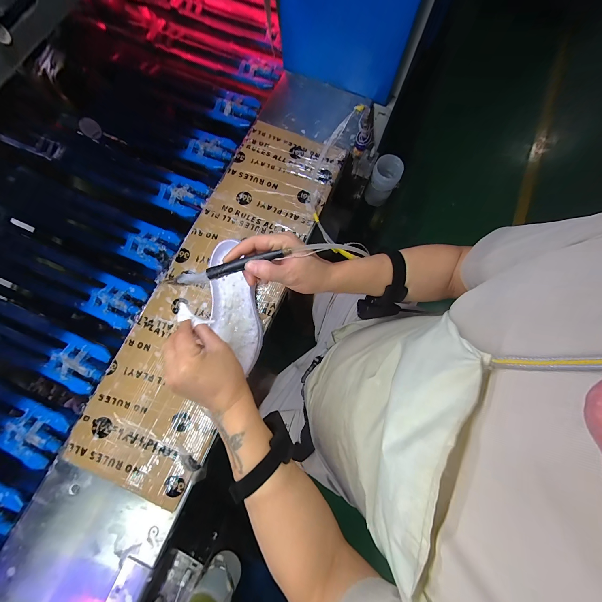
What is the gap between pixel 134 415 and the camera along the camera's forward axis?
466 millimetres

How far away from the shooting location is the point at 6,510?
0.468m

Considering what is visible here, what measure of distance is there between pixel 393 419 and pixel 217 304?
14.25 inches

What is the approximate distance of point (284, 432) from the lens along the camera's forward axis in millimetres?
381

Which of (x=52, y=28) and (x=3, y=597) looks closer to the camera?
(x=3, y=597)

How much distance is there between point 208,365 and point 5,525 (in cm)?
54.1

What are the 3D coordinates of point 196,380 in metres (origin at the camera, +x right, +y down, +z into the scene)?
(-0.125, 0.095, 0.308)

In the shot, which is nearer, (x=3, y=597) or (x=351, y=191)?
(x=3, y=597)

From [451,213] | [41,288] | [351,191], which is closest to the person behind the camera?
[41,288]

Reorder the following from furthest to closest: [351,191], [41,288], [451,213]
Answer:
[451,213]
[351,191]
[41,288]

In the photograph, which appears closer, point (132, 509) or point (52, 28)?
point (132, 509)

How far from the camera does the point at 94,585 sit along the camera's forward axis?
16.49 inches

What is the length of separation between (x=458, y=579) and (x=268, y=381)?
0.508 m

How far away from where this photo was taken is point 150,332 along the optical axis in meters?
0.501

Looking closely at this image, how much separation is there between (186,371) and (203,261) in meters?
0.294

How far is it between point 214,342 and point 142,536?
376 mm

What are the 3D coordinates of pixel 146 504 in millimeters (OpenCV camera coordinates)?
(-263, 346, 440)

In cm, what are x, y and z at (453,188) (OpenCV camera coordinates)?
(78.3, -57.8, 132.3)

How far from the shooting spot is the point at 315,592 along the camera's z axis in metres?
0.256

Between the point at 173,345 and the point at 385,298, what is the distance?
319 mm

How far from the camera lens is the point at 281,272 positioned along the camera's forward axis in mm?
318

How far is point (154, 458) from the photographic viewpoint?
0.450 m

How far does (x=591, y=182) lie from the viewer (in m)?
1.302
